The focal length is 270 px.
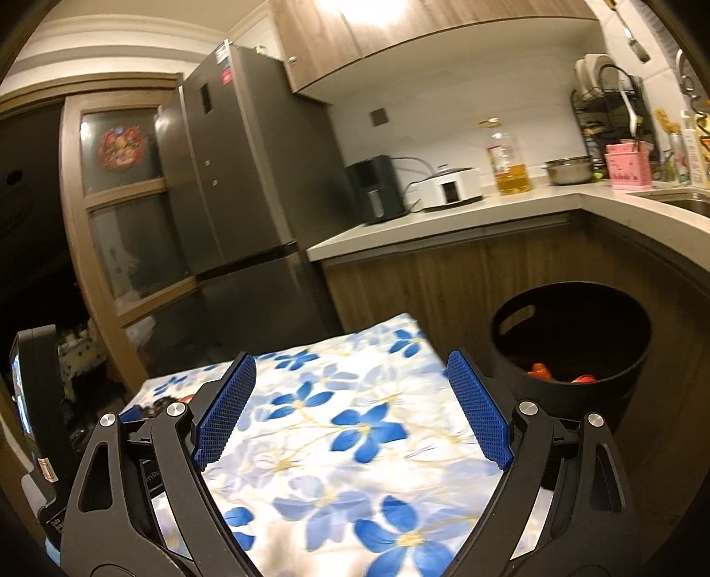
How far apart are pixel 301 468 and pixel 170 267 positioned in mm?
1419

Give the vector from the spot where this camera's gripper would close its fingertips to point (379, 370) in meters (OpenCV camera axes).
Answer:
(0.045, 0.110, 0.303)

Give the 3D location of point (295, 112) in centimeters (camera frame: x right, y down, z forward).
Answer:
(-26.0, -78.4, 105.1)

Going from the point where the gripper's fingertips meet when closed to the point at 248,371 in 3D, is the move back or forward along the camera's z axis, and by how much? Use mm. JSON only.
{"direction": "back", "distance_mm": 24}

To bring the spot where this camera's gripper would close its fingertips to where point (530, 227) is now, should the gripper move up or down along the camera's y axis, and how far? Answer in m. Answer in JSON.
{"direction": "up", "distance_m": 0.203}

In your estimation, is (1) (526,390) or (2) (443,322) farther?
(2) (443,322)

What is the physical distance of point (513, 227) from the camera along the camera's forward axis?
2.304ft

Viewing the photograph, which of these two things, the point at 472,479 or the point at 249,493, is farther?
the point at 249,493

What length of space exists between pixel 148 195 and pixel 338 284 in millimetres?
1170

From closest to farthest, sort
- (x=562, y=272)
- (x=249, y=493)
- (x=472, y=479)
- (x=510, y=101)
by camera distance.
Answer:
1. (x=472, y=479)
2. (x=249, y=493)
3. (x=562, y=272)
4. (x=510, y=101)

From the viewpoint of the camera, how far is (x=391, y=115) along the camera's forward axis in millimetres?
1211

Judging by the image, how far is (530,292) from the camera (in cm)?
34.0

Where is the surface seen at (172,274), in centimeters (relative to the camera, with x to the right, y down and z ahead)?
(-99.6, -4.7, 126.8)

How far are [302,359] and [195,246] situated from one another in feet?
3.23

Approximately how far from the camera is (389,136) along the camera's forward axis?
1.26 metres

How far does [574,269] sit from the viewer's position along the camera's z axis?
645 mm

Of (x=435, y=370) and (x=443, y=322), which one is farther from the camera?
(x=443, y=322)

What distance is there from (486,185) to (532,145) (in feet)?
1.11

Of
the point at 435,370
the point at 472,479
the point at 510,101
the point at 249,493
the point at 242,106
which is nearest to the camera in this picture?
the point at 472,479

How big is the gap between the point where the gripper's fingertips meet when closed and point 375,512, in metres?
0.18

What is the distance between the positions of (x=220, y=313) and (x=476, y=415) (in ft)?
4.55

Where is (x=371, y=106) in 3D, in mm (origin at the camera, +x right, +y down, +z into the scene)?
(105, -946, 1233)

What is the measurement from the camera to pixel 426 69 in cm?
102.9

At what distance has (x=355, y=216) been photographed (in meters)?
1.42

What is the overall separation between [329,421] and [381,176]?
42.47 inches

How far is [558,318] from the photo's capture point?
12.98 inches

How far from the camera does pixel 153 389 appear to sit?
519 mm
